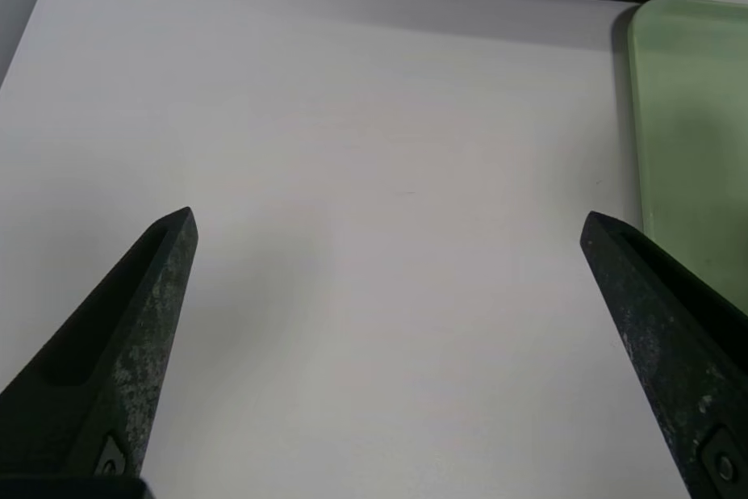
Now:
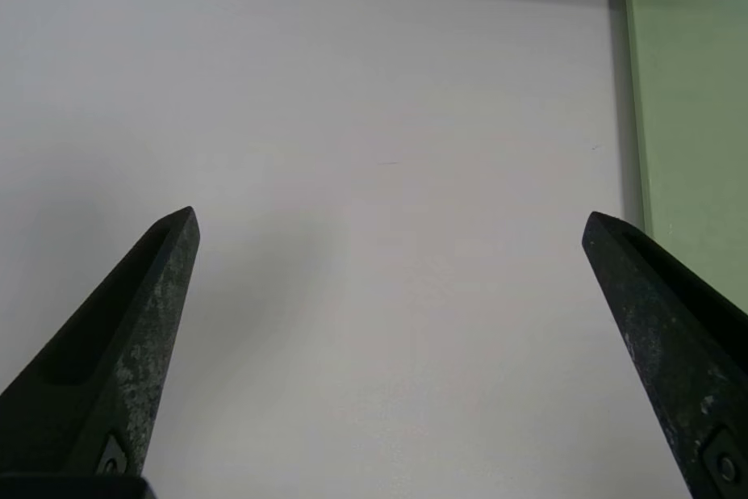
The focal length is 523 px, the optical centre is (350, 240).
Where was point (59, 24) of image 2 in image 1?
[97, 59]
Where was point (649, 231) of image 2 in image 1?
hidden
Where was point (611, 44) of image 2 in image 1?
[613, 85]
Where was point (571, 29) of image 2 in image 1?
[576, 70]
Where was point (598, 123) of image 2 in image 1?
[600, 159]
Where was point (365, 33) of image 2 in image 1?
[381, 71]
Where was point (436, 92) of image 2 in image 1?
[447, 127]
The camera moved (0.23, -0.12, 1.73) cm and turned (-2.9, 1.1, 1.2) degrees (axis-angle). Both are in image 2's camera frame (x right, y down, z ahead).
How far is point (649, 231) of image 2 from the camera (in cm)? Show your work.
Same point in image 1: hidden, so can't triangulate
Estimated depth ≈ 29.4 cm
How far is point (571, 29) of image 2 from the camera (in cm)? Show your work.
Same point in image 1: (576, 70)
Lens distortion: small
Without the rotation = (576, 70) rotated by (2.9, -1.1, -1.2) degrees = (564, 37)
Shift in y = 37 - 29 = 8 px, too small to triangulate
Estimated depth ≈ 34.0 cm
